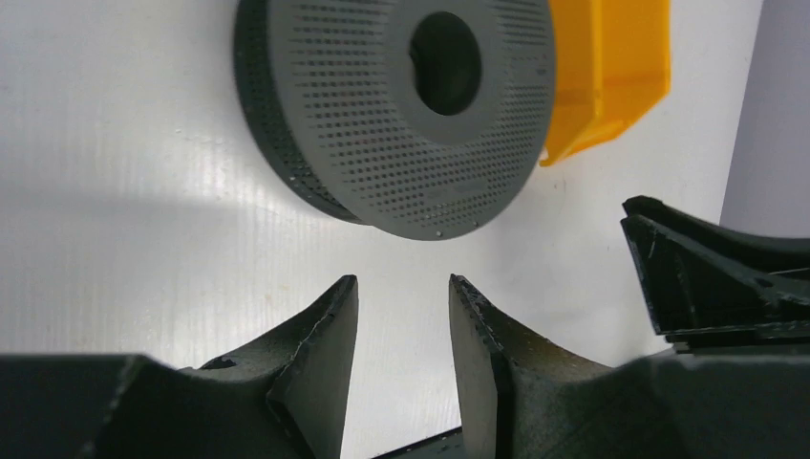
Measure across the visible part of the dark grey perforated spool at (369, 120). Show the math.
Actual size ≈ 19.8 cm
Endpoints: (248, 120), (549, 120)
Size in the image = 549 − 248 = 301 px
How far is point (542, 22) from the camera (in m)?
0.273
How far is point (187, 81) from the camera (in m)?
0.218
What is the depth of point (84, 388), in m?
0.032
